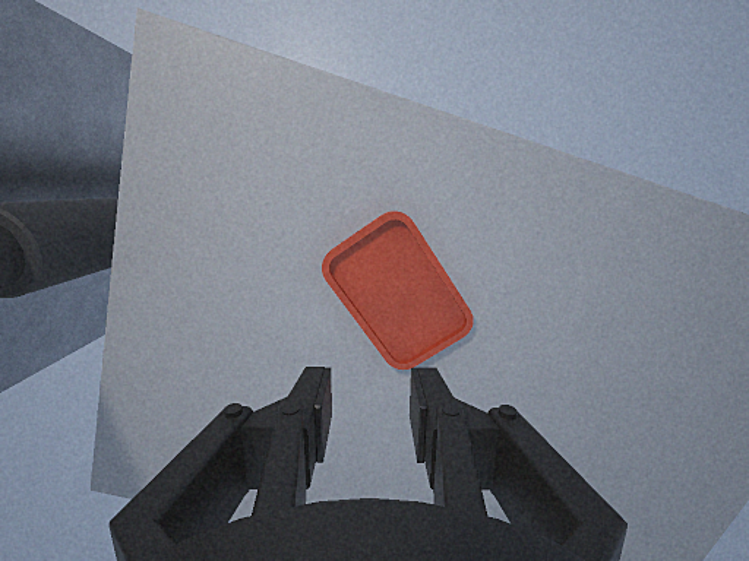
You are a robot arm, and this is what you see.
Question: What's the distance to the tray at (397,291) from the camera position?
Answer: Depth: 344 mm.

Question: What's the distance to the surface at (502,306) from the camera position?
Answer: Depth: 352 mm.

Question: What's the distance to the surface at (468,374) from the camera position?
Answer: Depth: 373 mm.

